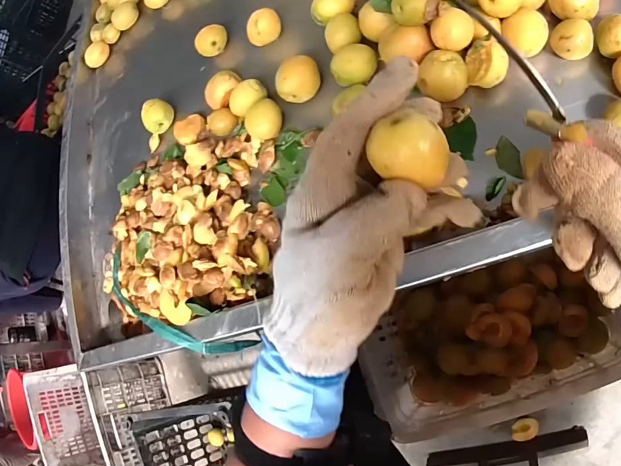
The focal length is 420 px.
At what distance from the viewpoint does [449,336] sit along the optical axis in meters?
0.56

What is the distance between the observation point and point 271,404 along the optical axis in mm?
234

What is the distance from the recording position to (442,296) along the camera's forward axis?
60.4cm

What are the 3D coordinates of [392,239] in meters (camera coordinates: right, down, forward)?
(0.041, 0.003, 0.208)

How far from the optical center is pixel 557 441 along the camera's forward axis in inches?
23.50

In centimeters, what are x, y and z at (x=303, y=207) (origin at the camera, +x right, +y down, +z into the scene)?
(-0.4, -1.4, 22.7)

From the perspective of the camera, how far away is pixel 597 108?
32.1cm

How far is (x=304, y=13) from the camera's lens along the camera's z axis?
502 mm

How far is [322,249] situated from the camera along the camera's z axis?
0.21 meters

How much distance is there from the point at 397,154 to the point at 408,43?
0.704 ft

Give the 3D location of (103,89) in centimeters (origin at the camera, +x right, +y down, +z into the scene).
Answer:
(-42.5, -27.4, 71.4)

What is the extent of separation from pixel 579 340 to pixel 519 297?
0.11 m

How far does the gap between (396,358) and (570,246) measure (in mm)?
457

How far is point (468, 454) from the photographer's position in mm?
672

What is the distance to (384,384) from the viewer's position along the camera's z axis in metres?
0.53

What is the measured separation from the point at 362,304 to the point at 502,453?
653 millimetres
